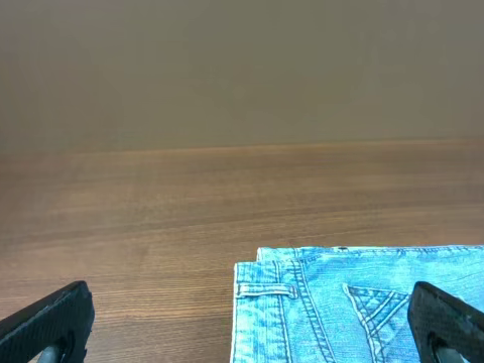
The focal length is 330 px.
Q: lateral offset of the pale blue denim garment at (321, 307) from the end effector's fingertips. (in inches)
2.2 in to the right
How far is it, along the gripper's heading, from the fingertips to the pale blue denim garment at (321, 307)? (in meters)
0.123 m
